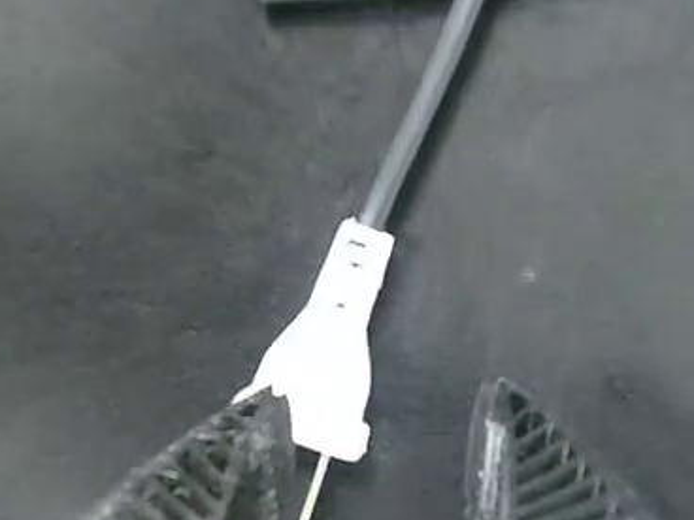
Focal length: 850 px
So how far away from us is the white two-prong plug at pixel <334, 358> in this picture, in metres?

0.148 m.

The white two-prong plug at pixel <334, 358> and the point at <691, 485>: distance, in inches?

Roughly 2.7 in.

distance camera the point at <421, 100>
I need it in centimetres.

The depth is 16.0 cm.

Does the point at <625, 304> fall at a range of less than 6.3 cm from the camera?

no

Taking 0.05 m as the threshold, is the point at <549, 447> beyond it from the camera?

yes

